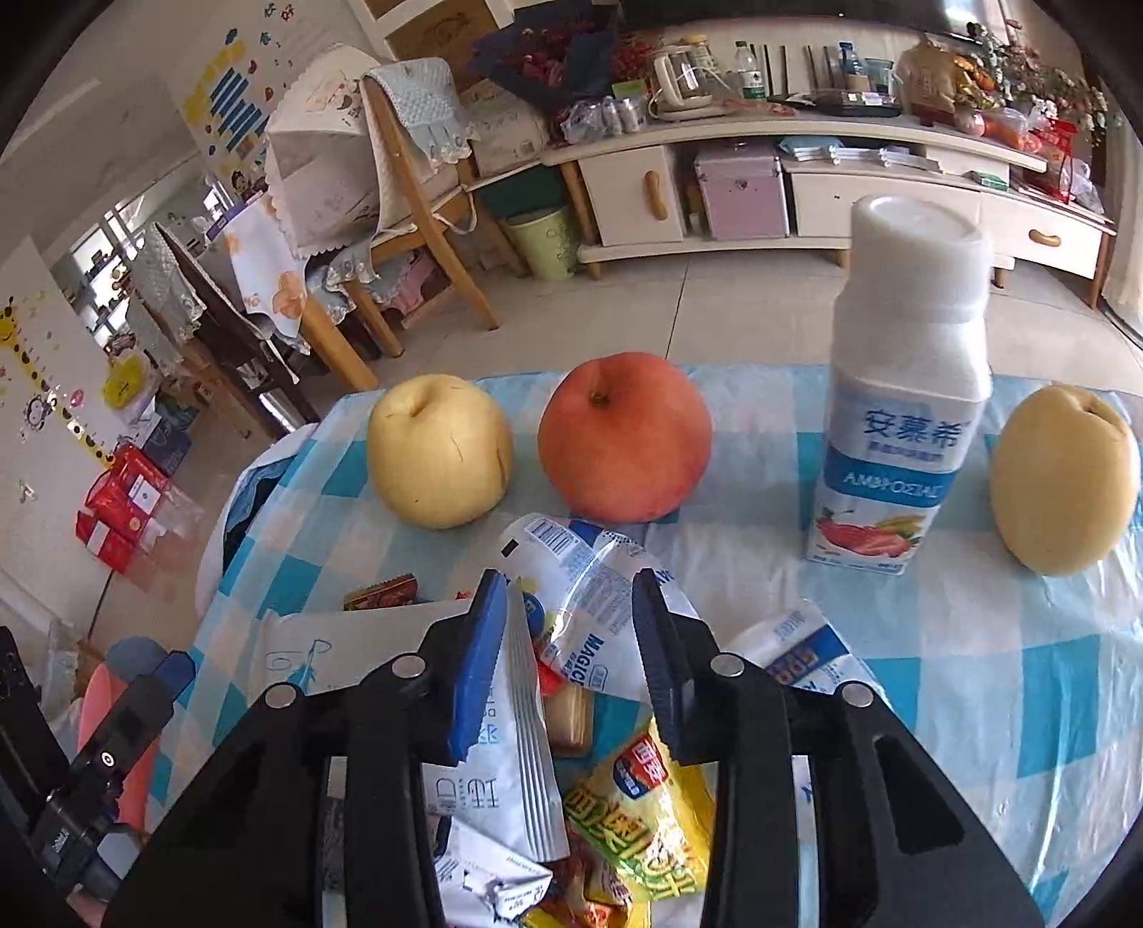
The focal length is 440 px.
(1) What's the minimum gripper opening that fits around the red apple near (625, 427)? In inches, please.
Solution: Around 2.8 inches across.
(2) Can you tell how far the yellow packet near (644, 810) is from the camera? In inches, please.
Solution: It's 3.9 inches away.
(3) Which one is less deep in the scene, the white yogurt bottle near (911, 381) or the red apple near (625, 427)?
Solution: The white yogurt bottle is closest.
